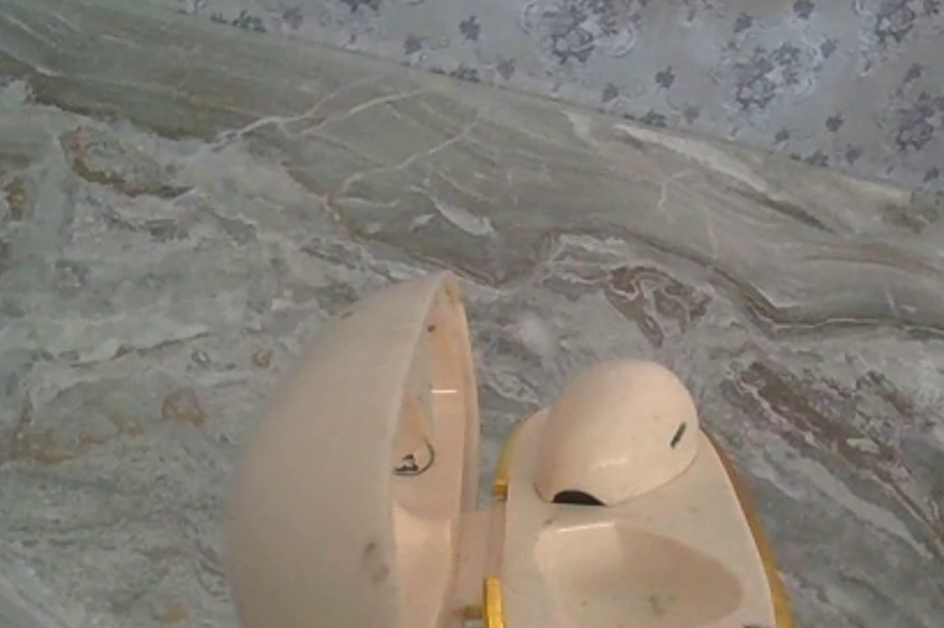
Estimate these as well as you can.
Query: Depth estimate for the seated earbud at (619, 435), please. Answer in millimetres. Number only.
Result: 76
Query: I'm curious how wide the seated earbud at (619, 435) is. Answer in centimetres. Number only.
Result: 1.4
